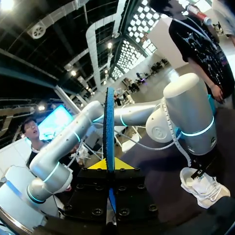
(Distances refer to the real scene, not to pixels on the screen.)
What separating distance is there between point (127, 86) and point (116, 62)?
2.407 meters

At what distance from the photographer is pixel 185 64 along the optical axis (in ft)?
13.732

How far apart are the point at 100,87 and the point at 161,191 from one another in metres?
8.039

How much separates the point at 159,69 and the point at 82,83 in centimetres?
609.4

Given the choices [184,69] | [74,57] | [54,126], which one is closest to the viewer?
[54,126]

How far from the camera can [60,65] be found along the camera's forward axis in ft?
17.165

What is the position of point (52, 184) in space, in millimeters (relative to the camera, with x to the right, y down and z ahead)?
(-257, 267, 285)

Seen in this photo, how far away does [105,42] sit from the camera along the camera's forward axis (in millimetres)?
5712

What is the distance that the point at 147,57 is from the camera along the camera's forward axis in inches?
256.68

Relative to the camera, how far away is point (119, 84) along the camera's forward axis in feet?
25.289

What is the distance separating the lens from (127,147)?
1.907 meters

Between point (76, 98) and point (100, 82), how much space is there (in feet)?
7.780

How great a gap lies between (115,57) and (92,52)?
2.713 meters

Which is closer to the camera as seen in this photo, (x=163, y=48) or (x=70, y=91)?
(x=163, y=48)

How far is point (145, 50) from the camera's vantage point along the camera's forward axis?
617.6 cm

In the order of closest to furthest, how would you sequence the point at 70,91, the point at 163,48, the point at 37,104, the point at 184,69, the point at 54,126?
the point at 54,126
the point at 184,69
the point at 163,48
the point at 37,104
the point at 70,91

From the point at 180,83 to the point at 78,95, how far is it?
843.1cm

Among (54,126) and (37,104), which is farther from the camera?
(37,104)

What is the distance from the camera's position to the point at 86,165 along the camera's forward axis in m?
3.592

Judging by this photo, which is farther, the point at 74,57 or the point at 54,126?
the point at 74,57

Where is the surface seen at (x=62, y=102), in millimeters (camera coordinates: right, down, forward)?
(-4205, -1176, 7057)

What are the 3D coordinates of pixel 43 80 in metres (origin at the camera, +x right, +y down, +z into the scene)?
(-4.524, -2.337, 4.852)

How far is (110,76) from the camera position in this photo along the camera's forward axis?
794.4cm
